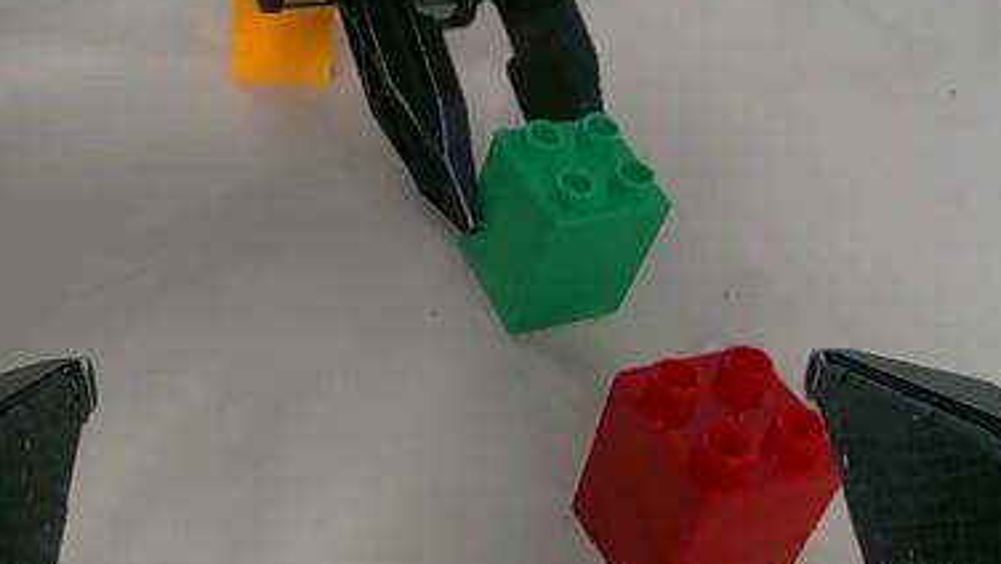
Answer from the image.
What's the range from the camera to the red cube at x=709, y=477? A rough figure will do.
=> 170 millimeters
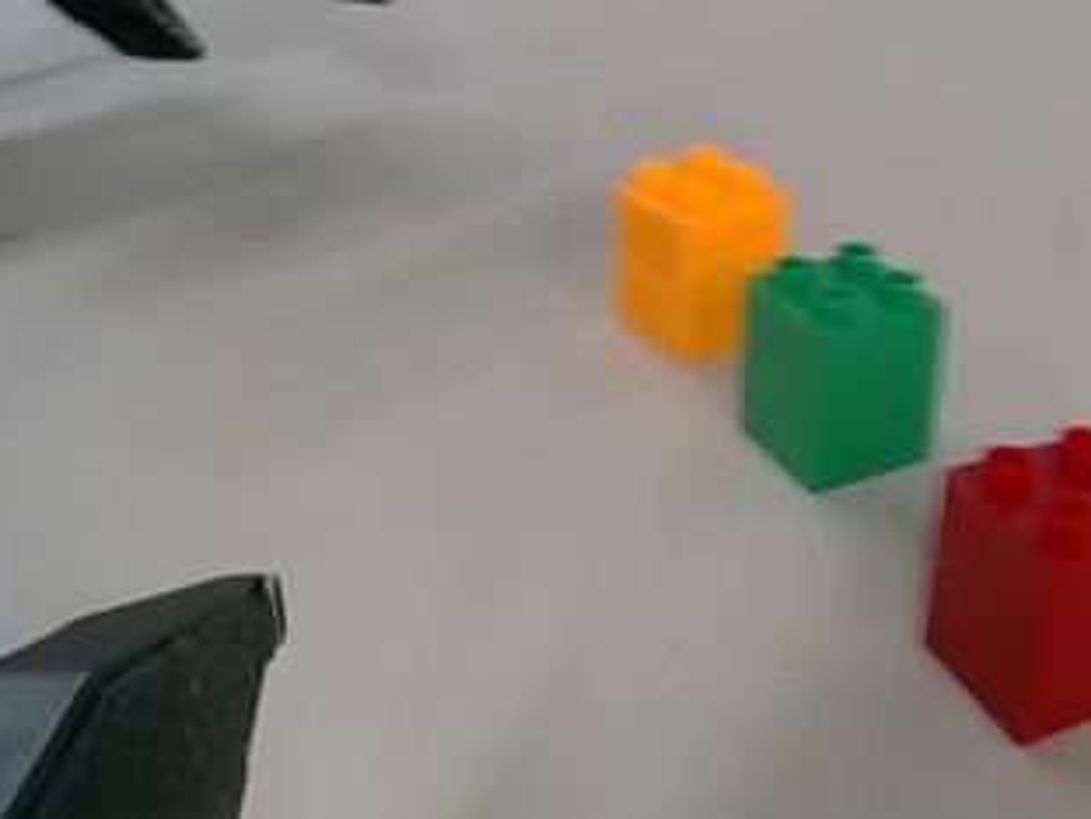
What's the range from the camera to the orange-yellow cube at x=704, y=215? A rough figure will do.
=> 316 millimeters
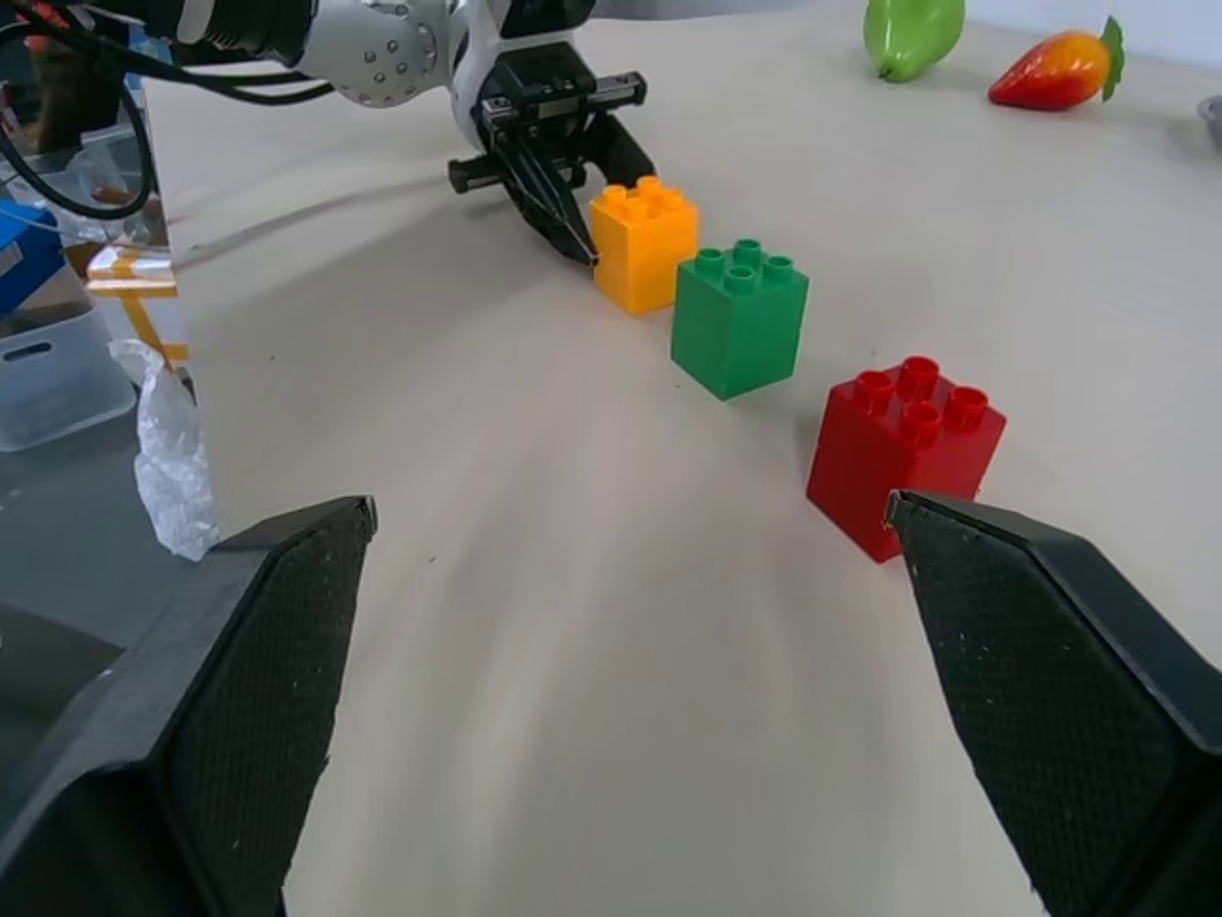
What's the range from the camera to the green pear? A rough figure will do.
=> 580 millimeters
